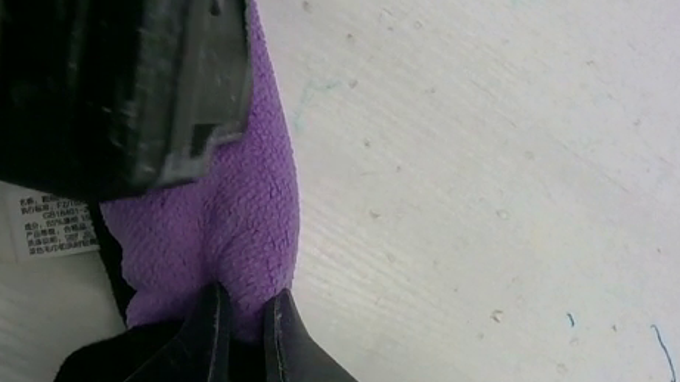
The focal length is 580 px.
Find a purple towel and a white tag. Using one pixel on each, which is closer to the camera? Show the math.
Purple towel: pixel (223, 227), depth ≈ 13.8 cm
White tag: pixel (53, 224), depth ≈ 16.8 cm
Comparison: 13.8 < 16.8
Answer: purple towel
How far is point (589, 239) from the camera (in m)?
0.214
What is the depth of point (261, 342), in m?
0.139
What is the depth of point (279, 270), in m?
0.140
